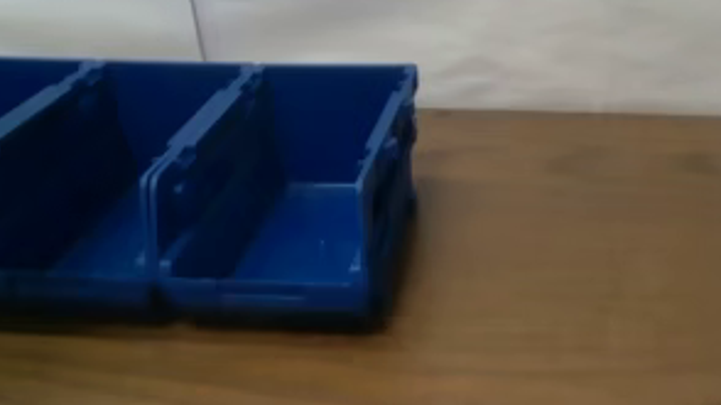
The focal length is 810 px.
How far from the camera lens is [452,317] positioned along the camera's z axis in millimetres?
396

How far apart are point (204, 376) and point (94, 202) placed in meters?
0.165

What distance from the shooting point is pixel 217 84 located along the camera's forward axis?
1.622ft

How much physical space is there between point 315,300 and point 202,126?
0.105m

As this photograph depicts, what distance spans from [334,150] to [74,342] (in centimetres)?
18.1

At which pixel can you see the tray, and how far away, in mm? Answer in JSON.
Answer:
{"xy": [293, 234], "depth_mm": 469}

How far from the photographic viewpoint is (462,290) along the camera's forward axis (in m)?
0.413

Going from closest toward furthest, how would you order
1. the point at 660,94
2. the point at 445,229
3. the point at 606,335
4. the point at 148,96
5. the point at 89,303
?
1. the point at 606,335
2. the point at 89,303
3. the point at 445,229
4. the point at 148,96
5. the point at 660,94

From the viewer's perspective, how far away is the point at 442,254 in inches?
17.54

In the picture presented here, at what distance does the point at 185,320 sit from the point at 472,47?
10.98 inches

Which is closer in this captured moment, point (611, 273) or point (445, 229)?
point (611, 273)

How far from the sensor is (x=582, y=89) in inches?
22.31

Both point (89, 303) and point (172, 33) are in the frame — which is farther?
point (172, 33)

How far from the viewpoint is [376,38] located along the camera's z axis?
580mm

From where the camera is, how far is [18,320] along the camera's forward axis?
430mm

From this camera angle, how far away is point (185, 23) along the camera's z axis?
2.013ft

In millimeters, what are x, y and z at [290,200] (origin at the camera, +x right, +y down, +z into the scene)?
(-39, -1, 502)

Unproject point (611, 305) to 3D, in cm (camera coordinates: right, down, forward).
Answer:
(12.7, 5.2, 39.0)
